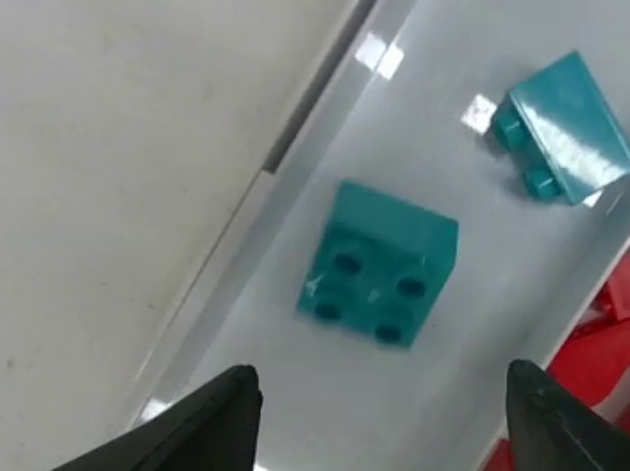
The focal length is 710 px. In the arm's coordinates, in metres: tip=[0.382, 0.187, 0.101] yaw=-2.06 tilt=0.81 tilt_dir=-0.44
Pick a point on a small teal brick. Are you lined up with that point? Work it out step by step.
Small teal brick: at (386, 256)
Where the gripper would land, going straight down: (392, 355)
Error right in the image ≈ -0.001 m
Error up in the image ≈ 0.025 m
Image right, in the arm's axes = (cos(yaw), sin(yaw)) = (cos(-2.06), sin(-2.06)) = (-0.470, -0.883)
Image up, in the arm's axes = (-sin(yaw), cos(yaw)) = (0.883, -0.470)
Move = error right · image right + error up · image up = -0.001 · (-0.470, -0.883) + 0.025 · (0.883, -0.470) = (0.023, -0.011) m
Goal = tip + move = (0.382, 0.187) + (0.023, -0.011) = (0.405, 0.176) m
Length of the move = √(0.023² + (-0.011)²) = 0.025 m
Lined up (within 0.02 m)? 0.025 ≥ 0.02, so no
